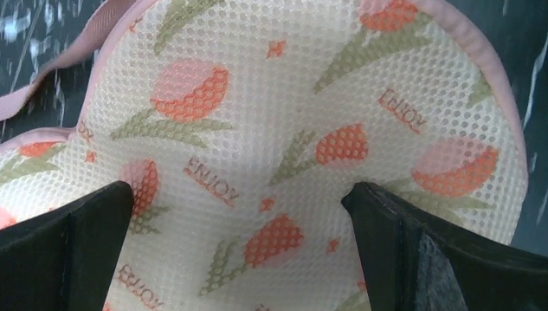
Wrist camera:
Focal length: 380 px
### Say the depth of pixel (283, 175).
Approx. 136 mm.

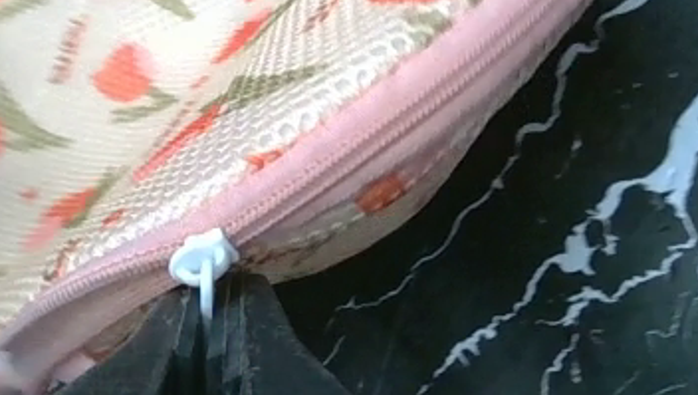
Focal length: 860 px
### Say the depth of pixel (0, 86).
Approx. 246 mm.

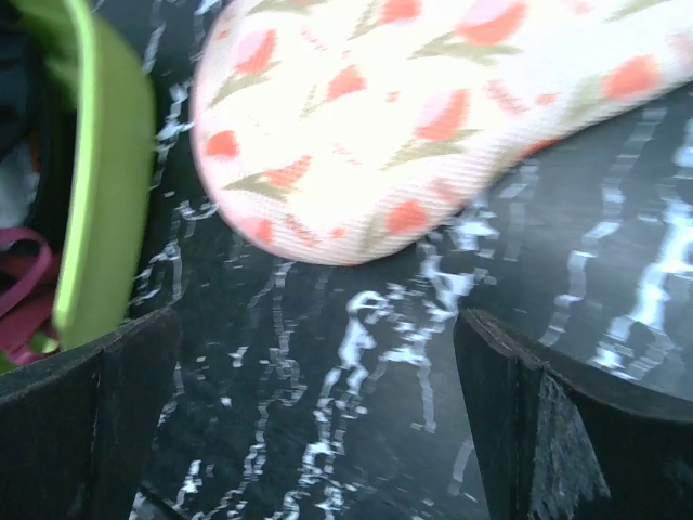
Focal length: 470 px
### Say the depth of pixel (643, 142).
Approx. 233 mm.

